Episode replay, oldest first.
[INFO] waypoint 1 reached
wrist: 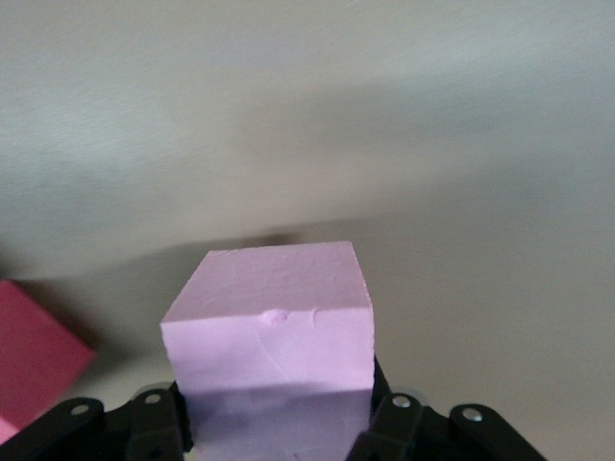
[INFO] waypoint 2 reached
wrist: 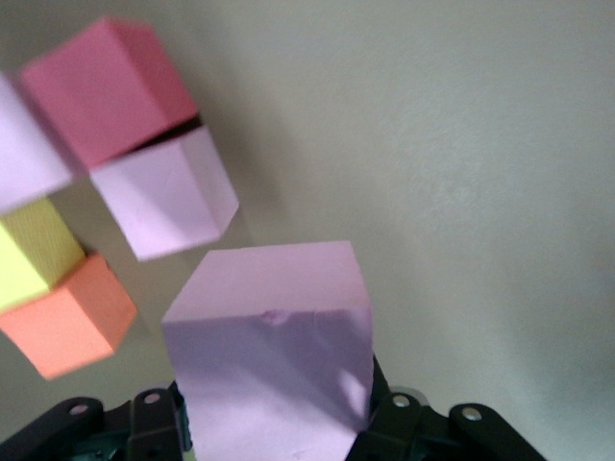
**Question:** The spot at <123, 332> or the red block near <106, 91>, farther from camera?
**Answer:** The spot at <123, 332>.

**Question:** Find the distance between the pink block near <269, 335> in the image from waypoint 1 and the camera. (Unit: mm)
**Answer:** About 112 mm.

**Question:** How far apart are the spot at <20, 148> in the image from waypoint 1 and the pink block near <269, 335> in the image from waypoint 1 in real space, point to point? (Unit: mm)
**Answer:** About 163 mm.

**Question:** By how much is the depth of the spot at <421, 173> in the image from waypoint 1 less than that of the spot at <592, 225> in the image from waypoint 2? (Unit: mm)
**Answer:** 84 mm.

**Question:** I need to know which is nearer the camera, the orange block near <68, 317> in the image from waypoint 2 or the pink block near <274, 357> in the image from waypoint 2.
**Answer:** The pink block.

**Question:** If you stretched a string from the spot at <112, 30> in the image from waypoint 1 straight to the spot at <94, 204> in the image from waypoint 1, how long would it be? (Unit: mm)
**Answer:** About 84 mm.

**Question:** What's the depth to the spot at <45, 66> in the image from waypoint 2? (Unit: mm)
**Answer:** About 191 mm.

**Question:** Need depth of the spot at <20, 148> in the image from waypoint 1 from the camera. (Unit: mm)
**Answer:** About 180 mm.

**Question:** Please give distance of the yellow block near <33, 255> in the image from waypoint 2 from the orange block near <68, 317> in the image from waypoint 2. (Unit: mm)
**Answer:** About 49 mm.

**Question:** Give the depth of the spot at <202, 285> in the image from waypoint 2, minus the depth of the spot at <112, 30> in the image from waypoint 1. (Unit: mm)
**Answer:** -37 mm.

